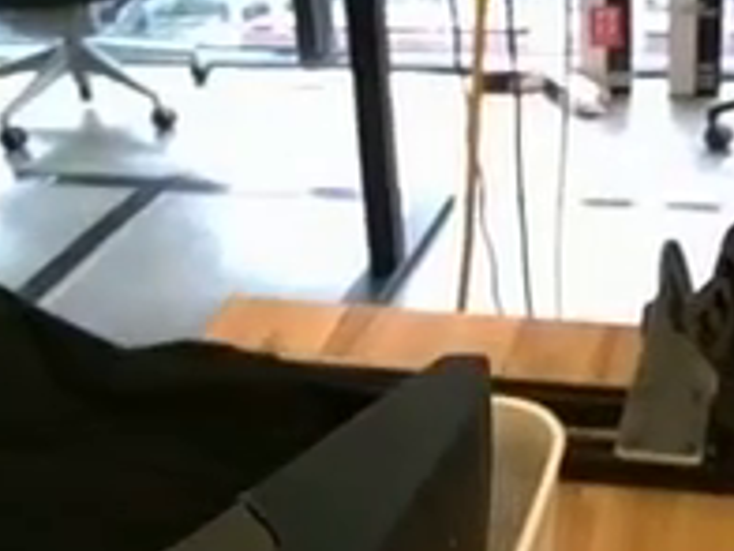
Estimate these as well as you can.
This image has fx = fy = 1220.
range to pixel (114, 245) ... 2.89 m
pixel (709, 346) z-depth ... 0.67 m
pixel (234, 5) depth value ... 3.66 m
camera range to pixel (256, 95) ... 3.71 m
